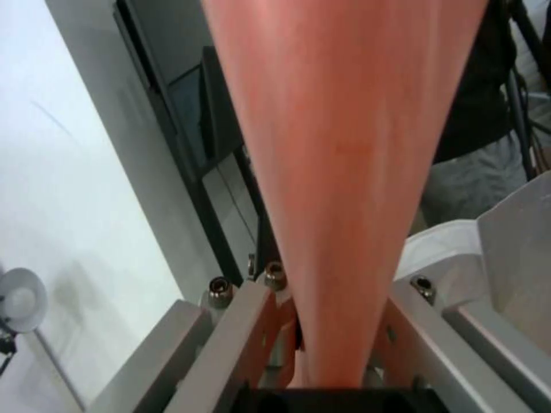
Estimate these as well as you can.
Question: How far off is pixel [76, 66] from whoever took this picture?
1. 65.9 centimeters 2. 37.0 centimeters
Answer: 1. 65.9 centimeters

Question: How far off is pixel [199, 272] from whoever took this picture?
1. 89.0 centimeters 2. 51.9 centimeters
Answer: 1. 89.0 centimeters

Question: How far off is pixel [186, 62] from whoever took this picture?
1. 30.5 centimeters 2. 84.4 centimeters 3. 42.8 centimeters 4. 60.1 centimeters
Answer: 2. 84.4 centimeters

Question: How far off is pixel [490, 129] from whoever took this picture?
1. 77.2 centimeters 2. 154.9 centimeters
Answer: 1. 77.2 centimeters

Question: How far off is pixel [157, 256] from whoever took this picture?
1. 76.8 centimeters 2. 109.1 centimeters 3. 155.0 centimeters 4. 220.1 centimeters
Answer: 1. 76.8 centimeters

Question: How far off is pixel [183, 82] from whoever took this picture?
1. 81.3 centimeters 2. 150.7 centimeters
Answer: 1. 81.3 centimeters

